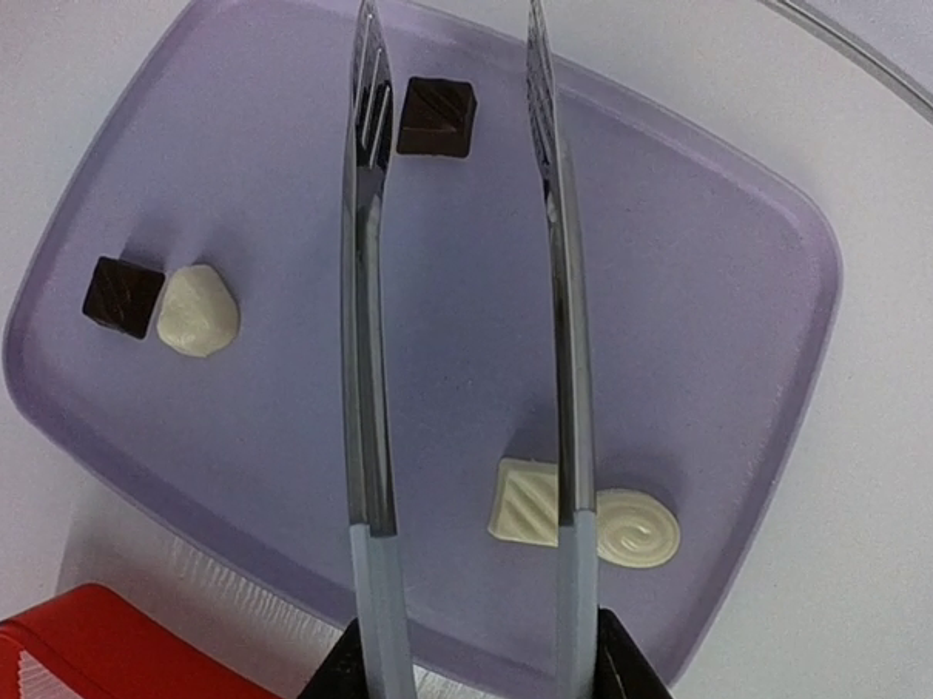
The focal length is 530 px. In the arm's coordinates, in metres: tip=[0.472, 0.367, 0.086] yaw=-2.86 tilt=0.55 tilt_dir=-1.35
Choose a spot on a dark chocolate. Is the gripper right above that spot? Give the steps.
Dark chocolate: pixel (440, 107)
Going straight down, the gripper lands at: (471, 544)
Error right in the picture ≈ -0.009 m
Error up in the picture ≈ 0.152 m
Picture right, in the arm's axes = (cos(yaw), sin(yaw)) = (cos(-2.86), sin(-2.86)) = (-0.961, -0.278)
Picture up, in the arm's axes = (-sin(yaw), cos(yaw)) = (0.278, -0.961)
Move = error right * picture right + error up * picture up = -0.009 * (-0.961, -0.278) + 0.152 * (0.278, -0.961) = (0.051, -0.144) m
Target = tip + move = (0.472, 0.367) + (0.051, -0.144) = (0.523, 0.223) m
Length of the move = sqrt(0.051^2 + (-0.144)^2) = 0.153 m
Lined up (within 0.02 m)? 0.153 >= 0.02, so no
